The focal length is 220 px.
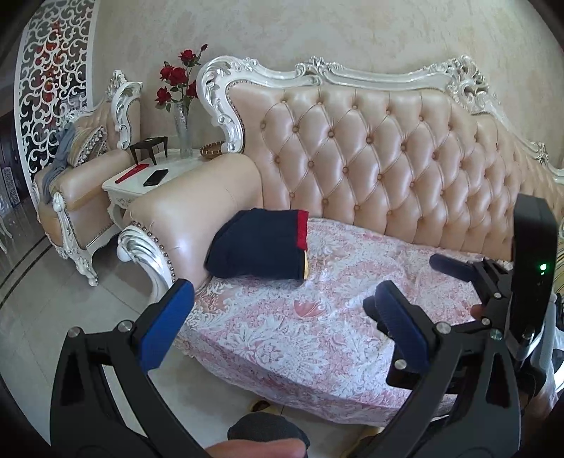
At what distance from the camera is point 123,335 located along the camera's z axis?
6.1cm

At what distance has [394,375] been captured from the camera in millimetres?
79

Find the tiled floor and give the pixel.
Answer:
[42,310]

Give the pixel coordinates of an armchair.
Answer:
(81, 169)

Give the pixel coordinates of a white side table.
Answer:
(152, 176)

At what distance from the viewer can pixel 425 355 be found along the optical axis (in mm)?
58

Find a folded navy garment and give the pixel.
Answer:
(259, 247)

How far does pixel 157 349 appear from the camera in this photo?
0.238 ft

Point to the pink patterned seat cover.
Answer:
(317, 317)
